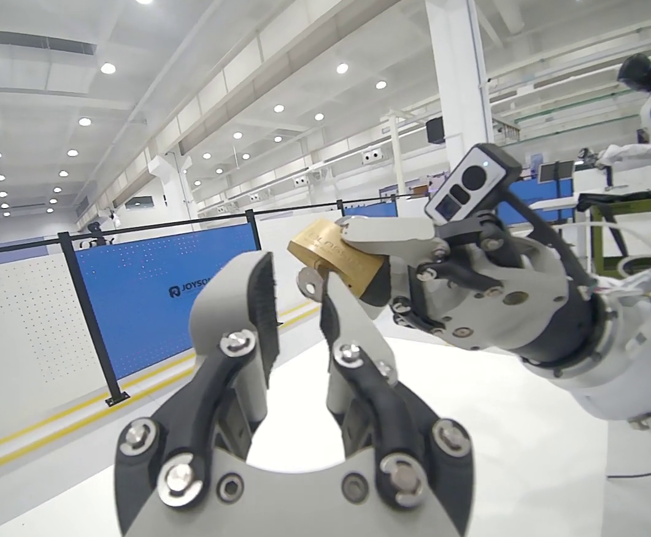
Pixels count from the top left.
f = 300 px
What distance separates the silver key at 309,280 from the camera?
about 16 cm
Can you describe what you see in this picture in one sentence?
My gripper is in the foreground, close to a brass-coloured padlock held by another robot gripper, in a large white hall with blue and white barrier panels.
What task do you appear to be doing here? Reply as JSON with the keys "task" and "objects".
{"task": "using a key with a padlock held by another gripper", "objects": ["padlock", "key"]}
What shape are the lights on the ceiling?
Round
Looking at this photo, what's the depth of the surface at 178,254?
about 219 cm
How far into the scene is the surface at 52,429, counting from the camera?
about 148 cm
